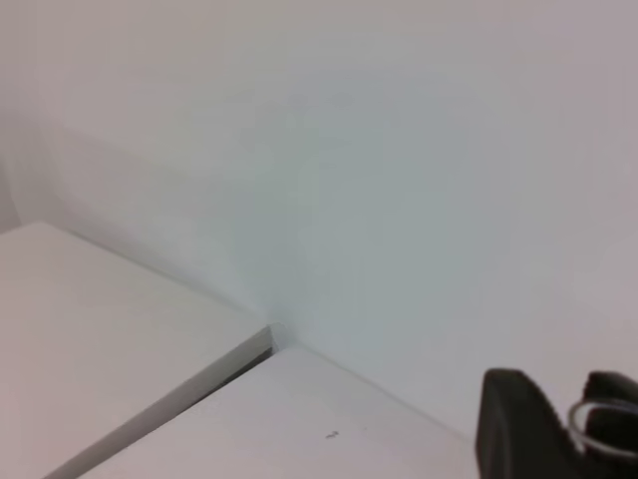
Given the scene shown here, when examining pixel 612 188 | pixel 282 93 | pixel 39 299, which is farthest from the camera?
pixel 39 299

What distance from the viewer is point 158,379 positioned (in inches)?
24.29

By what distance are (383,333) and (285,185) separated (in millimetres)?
177

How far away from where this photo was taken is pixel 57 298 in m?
0.737

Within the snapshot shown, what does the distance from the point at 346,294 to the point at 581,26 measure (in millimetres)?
337

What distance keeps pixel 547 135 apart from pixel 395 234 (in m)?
0.173

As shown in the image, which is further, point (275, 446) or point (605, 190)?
point (275, 446)

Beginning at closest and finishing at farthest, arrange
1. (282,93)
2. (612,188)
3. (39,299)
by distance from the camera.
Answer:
(612,188)
(282,93)
(39,299)

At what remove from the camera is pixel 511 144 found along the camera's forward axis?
0.410m

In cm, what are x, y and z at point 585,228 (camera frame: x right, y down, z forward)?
(18.1, -1.9, 39.9)

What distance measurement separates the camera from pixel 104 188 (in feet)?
2.754

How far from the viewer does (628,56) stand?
337 mm

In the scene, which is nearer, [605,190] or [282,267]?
[605,190]

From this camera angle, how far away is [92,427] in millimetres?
556

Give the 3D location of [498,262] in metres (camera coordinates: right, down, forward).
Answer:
(0.148, 0.004, 0.471)

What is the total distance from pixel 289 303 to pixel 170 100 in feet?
0.846

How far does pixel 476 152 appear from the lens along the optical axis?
1.424 ft

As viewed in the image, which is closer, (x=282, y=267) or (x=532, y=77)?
(x=532, y=77)

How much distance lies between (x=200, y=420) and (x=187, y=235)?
0.250 m

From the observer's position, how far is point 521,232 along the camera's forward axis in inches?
17.47

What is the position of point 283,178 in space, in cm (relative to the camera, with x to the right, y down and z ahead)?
(-2.4, -7.8, 59.7)

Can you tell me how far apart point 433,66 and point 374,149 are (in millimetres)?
95

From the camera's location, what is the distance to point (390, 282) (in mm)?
564
